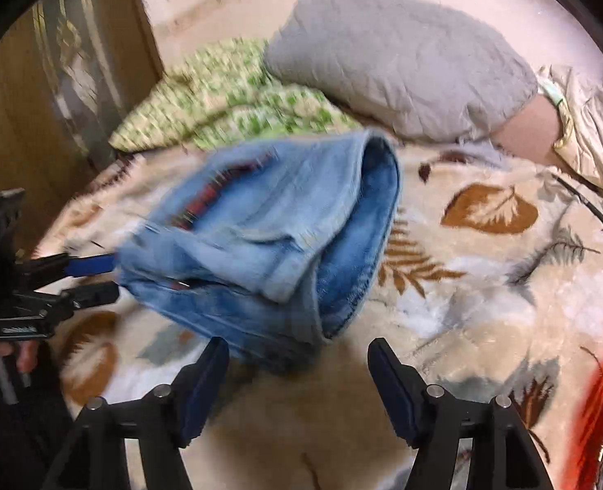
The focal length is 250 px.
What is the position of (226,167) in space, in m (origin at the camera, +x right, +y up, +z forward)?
(-0.064, 0.068, 0.205)

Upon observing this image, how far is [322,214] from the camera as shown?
139 millimetres

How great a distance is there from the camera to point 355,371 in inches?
5.57

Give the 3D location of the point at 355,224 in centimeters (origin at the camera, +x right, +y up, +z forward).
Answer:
(4.1, 1.6, 18.7)

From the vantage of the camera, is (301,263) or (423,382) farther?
(301,263)

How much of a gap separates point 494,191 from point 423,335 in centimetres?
24.8

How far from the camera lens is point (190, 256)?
0.133m

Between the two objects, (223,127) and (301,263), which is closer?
(301,263)

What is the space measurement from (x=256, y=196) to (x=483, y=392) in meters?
0.204

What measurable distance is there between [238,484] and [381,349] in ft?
0.390

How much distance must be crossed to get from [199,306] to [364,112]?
0.451m

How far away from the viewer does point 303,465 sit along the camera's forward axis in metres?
0.100

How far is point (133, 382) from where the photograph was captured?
147mm

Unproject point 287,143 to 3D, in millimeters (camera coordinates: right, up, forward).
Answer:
(-13, 93, 217)

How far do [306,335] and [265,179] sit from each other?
122 mm

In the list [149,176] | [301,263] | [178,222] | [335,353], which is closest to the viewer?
[301,263]

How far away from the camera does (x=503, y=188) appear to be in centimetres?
26.4

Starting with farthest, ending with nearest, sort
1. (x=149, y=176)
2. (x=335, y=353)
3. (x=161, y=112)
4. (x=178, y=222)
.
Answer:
(x=161, y=112)
(x=149, y=176)
(x=178, y=222)
(x=335, y=353)

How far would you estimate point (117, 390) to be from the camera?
0.466 feet

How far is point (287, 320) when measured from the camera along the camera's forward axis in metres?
0.133

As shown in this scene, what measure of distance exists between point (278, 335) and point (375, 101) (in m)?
0.414

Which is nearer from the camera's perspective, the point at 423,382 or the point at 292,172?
the point at 423,382

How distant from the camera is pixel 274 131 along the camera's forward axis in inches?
18.50
